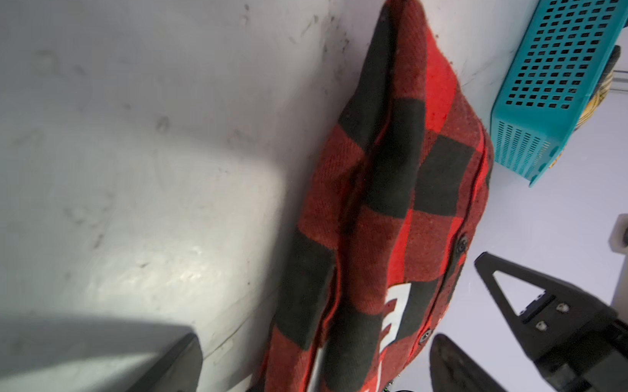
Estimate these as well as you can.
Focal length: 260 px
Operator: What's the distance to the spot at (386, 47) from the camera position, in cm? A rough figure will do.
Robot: About 8cm from the camera.
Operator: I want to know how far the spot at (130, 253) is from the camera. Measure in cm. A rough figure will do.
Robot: 7cm from the camera.
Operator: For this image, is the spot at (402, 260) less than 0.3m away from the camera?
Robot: Yes.
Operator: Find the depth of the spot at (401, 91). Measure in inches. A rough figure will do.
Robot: The depth is 3in.
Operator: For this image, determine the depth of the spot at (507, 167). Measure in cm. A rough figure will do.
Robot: Close to 62cm.
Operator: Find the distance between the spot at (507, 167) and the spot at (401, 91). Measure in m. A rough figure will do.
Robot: Around 0.69m.
